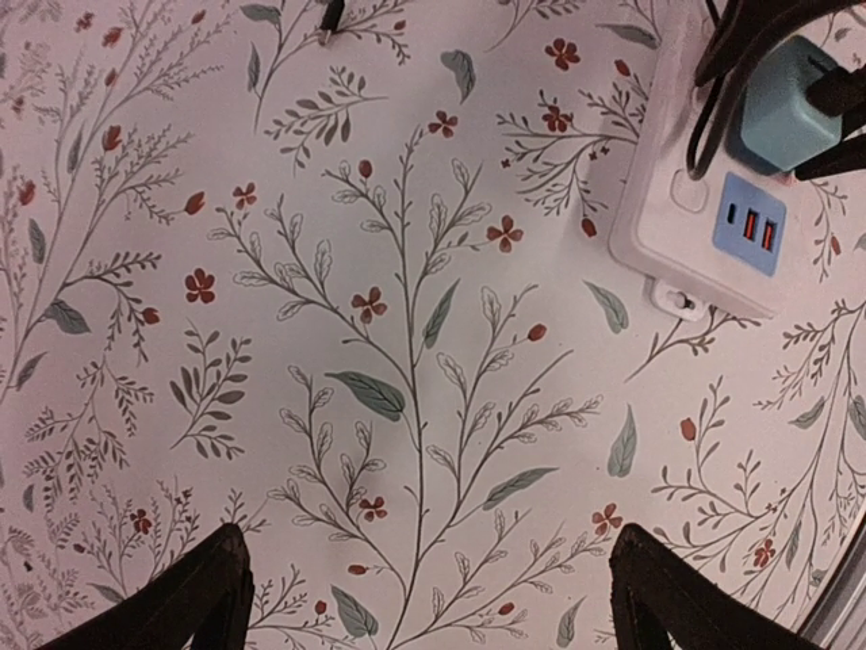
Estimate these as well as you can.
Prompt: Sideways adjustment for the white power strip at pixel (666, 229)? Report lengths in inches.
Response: Estimate: 3.4 in to the right.

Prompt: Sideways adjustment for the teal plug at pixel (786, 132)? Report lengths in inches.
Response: Estimate: 4.8 in to the right.

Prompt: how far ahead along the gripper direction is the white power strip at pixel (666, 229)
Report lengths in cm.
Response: 9.1 cm more.

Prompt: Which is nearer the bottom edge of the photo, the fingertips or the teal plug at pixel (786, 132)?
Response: The fingertips are closer to the bottom edge than the teal plug at pixel (786, 132).

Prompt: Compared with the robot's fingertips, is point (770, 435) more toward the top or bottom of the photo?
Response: Point (770, 435) is nearer the top of the photo than the robot's fingertips.

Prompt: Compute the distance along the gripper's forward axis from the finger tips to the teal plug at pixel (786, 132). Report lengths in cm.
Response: 7.2 cm from the fingertips.

